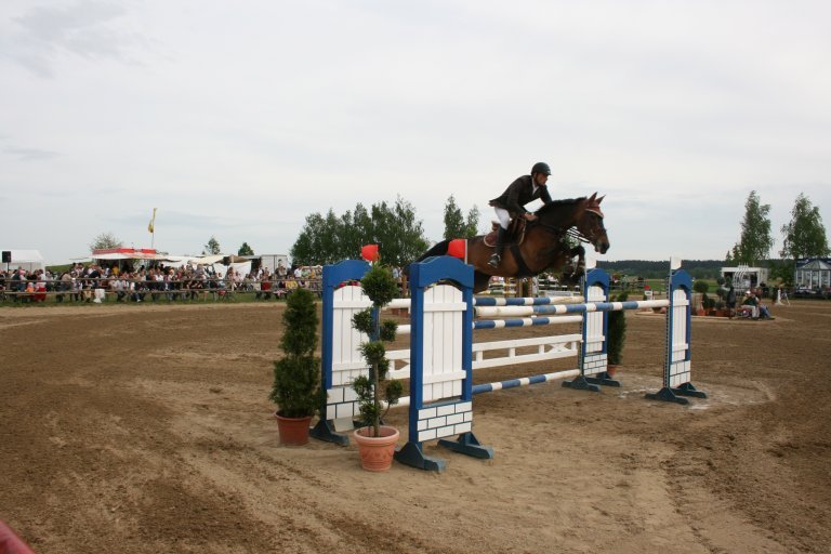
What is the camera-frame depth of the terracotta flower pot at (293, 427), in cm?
425.8
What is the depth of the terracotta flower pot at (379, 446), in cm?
369.5
